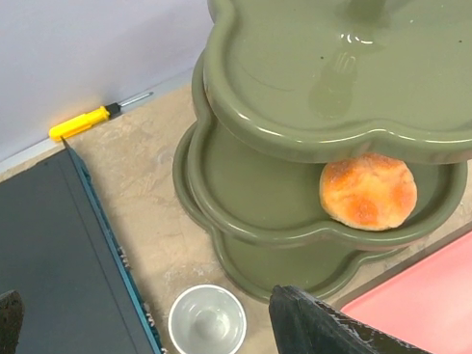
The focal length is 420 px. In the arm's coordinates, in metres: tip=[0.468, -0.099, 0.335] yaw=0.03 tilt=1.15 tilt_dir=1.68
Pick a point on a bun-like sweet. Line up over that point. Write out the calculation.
Bun-like sweet: pixel (368, 192)
Going straight down, the gripper lands at: (206, 335)
Offset right in the picture ~ 0.124 m
Offset up in the picture ~ 0.092 m
Picture right, in the arm's axes = (cos(yaw), sin(yaw)) = (cos(0.03), sin(0.03)) = (1.000, 0.030)
Picture up, in the arm's axes = (-sin(yaw), cos(yaw)) = (-0.030, 1.000)
Move = offset right * picture right + offset up * picture up = 0.124 * (1.000, 0.030) + 0.092 * (-0.030, 1.000) = (0.121, 0.096) m
Target = tip + move = (0.468, -0.099) + (0.121, 0.096) = (0.589, -0.003) m
Distance to move = sqrt(0.121**2 + 0.096**2) = 0.154 m
Lined up already (within 0.02 m)? 0.154 >= 0.02, so no
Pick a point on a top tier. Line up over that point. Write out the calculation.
Top tier: pixel (405, 74)
Going straight down, the gripper lands at: (206, 335)
Offset right in the picture ~ 0.127 m
Offset up in the picture ~ 0.129 m
Picture right, in the arm's axes = (cos(yaw), sin(yaw)) = (cos(0.03), sin(0.03)) = (1.000, 0.030)
Picture up, in the arm's axes = (-sin(yaw), cos(yaw)) = (-0.030, 1.000)
Move = offset right * picture right + offset up * picture up = 0.127 * (1.000, 0.030) + 0.129 * (-0.030, 1.000) = (0.123, 0.133) m
Target = tip + move = (0.468, -0.099) + (0.123, 0.133) = (0.591, 0.034) m
Distance to move = sqrt(0.123**2 + 0.133**2) = 0.181 m
Lined up already (within 0.02 m)? 0.181 >= 0.02, so no
